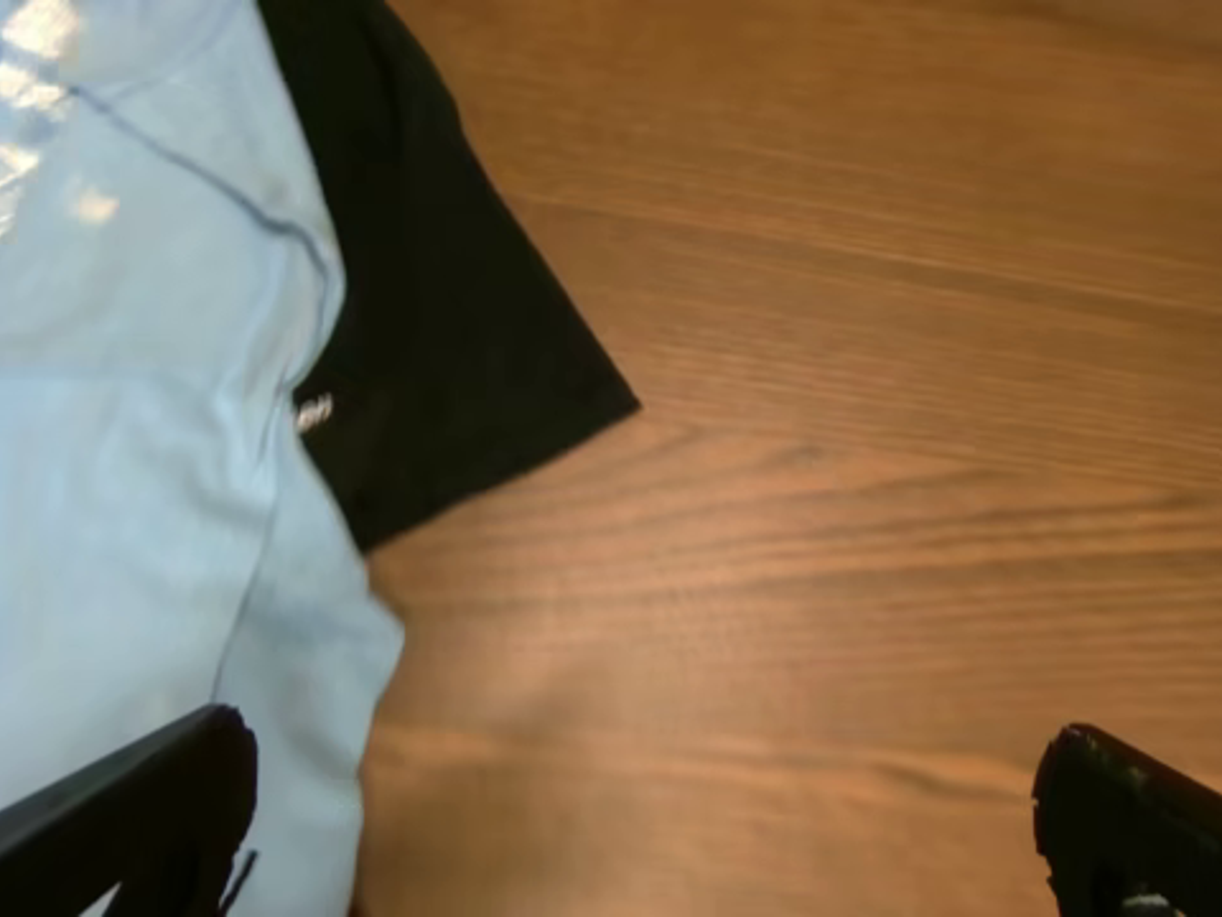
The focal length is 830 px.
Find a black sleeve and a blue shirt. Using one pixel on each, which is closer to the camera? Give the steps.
Black sleeve: pixel (459, 322), depth ≈ 31.7 cm
Blue shirt: pixel (42, 383), depth ≈ 25.0 cm
Depths: 25.0 < 31.7
Closer to the camera: blue shirt
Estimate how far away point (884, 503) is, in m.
0.344
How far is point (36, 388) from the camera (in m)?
0.250
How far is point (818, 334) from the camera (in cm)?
35.7
